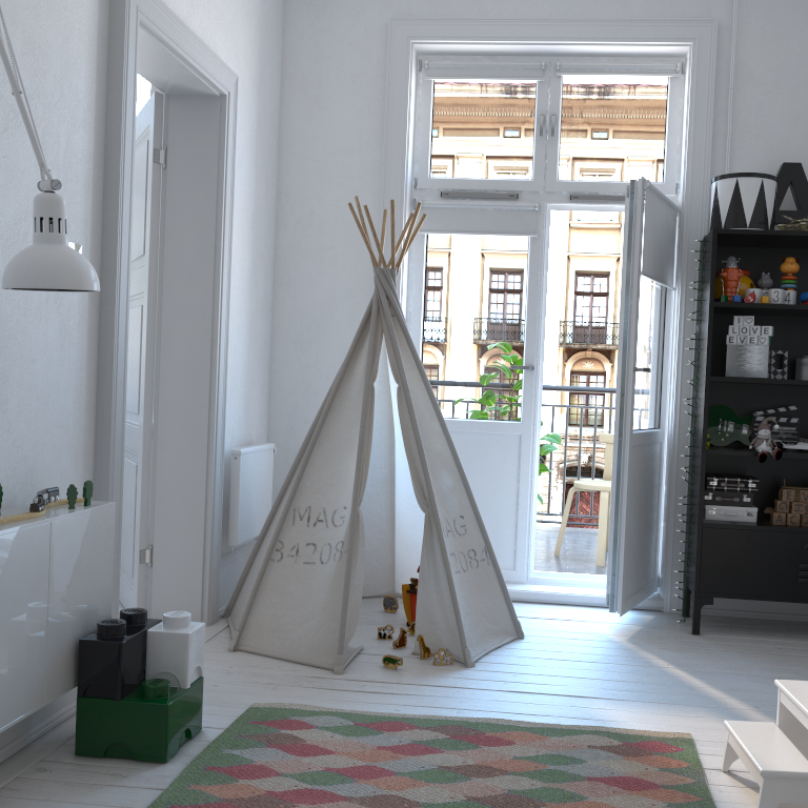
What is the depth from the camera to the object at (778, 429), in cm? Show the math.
Edge pixels: (749, 436), (798, 436)
Actual size across the view ≈ 21.1 cm
Apparent size = 798 - 749 = 49 px
Focal length ≈ 930 px
Distance from the camera = focal length * actual size / apparent size = 930 * 21.1 / 49 = 400.5 cm
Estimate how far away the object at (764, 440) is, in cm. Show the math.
Edge pixels: (764, 419), (764, 462)
Actual size across the view ≈ 17.6 cm
Apparent size = 462 - 419 = 43 px
Distance from the camera = focal length * actual size / apparent size = 930 * 17.6 / 43 = 380.7 cm
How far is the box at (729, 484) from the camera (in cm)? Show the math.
Edge pixels: (705, 483), (758, 485)
Actual size across the view ≈ 22.5 cm
Apparent size = sqrt((758 - 705)^2 + (485 - 483)^2) = 53 px
Distance from the camera = focal length * actual size / apparent size = 930 * 22.5 / 53 = 394.8 cm
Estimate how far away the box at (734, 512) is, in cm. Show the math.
Edge pixels: (705, 513), (757, 515)
Actual size across the view ≈ 22.5 cm
Apparent size = sqrt((757 - 705)^2 + (515 - 513)^2) = 52 px
Distance from the camera = focal length * actual size / apparent size = 930 * 22.5 / 52 = 402.4 cm
